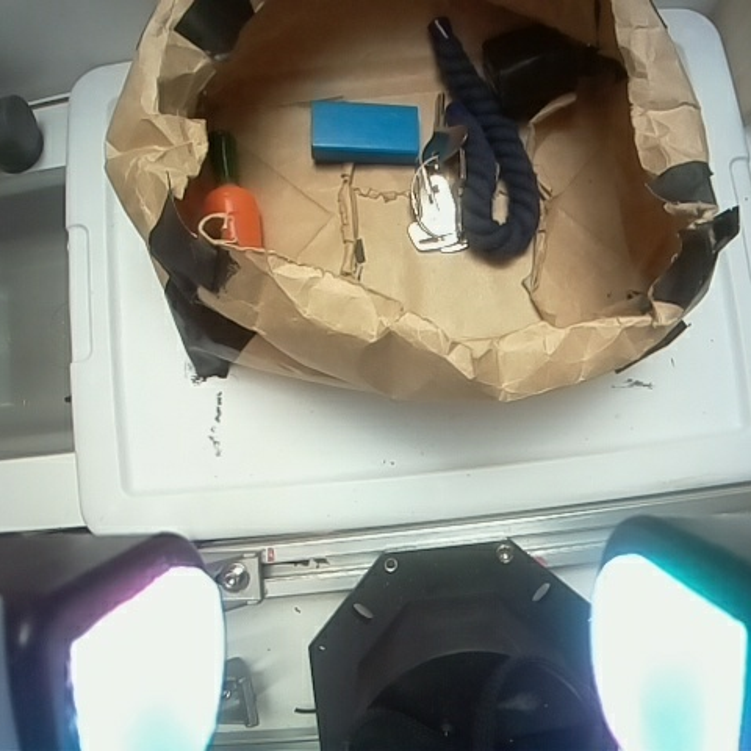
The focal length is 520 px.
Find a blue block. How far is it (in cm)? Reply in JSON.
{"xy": [349, 132], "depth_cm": 29.3}
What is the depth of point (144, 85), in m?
0.202
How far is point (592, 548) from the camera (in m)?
0.290
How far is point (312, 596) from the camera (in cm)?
28.8
